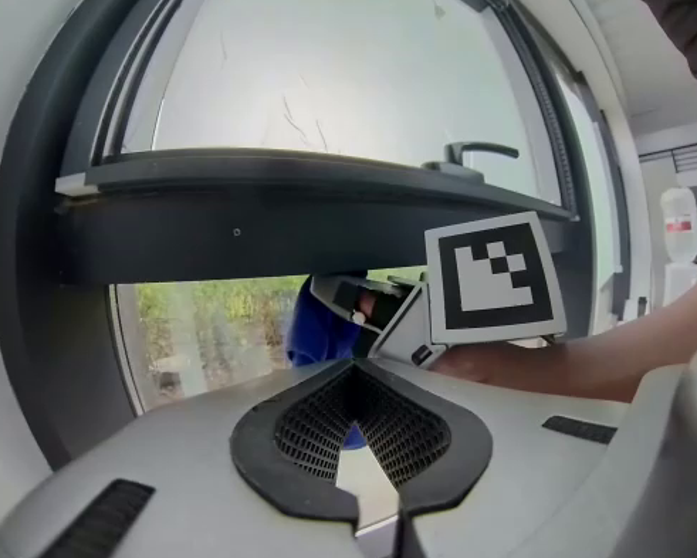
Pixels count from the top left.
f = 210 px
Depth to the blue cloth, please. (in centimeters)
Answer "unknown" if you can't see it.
Roughly 19.6 cm.
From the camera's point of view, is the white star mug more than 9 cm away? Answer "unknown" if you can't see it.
unknown
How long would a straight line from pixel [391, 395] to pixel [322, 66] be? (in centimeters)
I get 37.1 cm.
